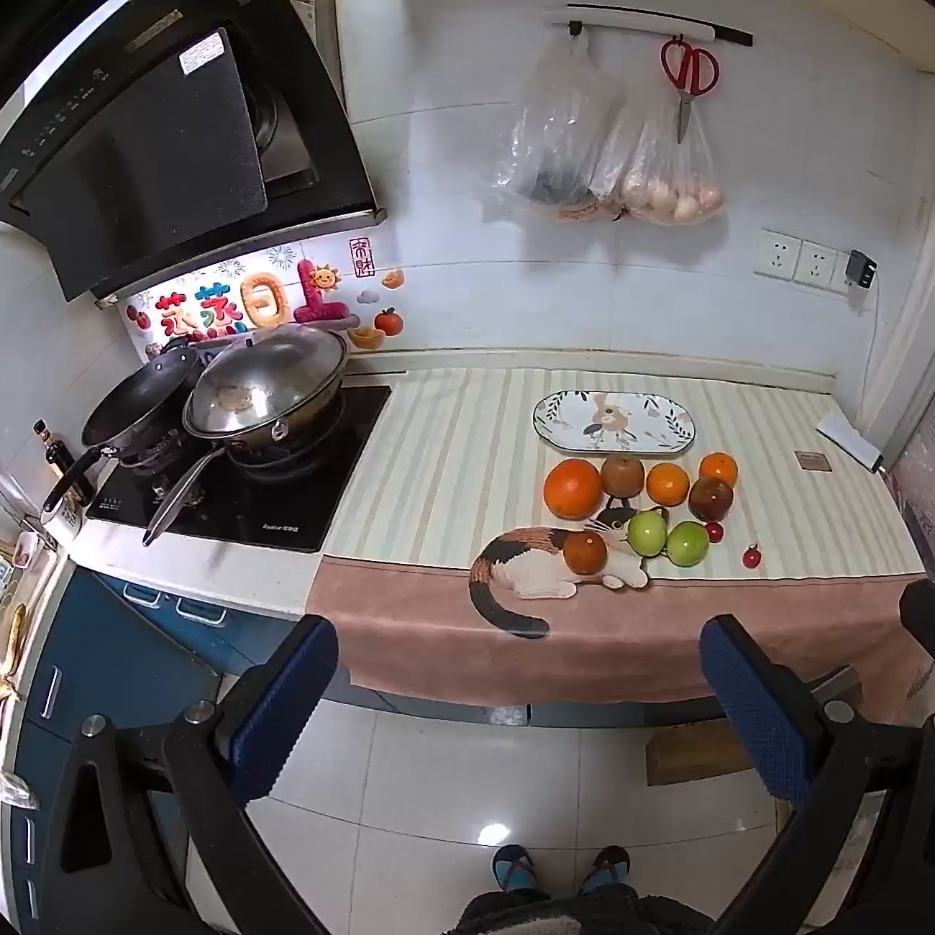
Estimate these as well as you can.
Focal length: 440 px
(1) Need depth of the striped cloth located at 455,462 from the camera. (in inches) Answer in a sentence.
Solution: Measured from the camera, the striped cloth located at 455,462 is 27.7 inches away.
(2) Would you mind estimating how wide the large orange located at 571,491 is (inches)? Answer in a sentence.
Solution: From the image, the width of the large orange located at 571,491 is estimated at 3.1 inches.
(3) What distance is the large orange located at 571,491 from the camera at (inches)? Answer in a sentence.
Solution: The estimated depth of the large orange located at 571,491 from the camera is 22.9 inches.
